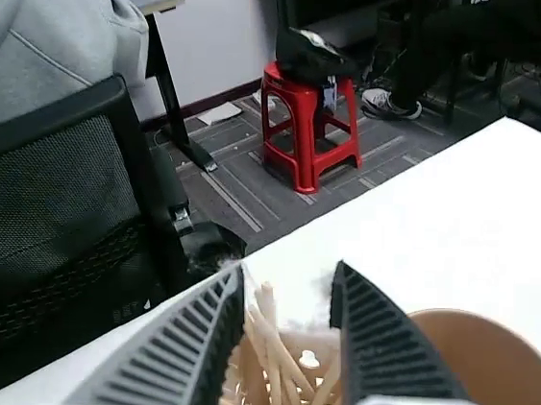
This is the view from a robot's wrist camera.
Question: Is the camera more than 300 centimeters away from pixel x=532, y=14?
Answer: no

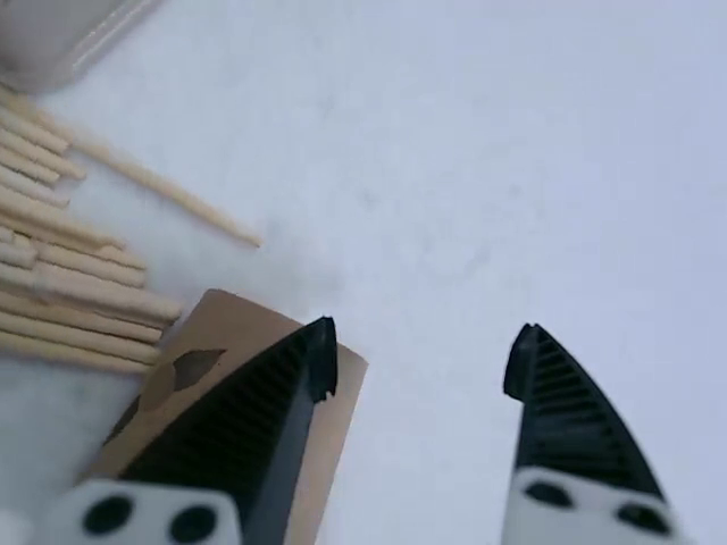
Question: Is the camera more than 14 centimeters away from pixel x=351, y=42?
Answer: yes

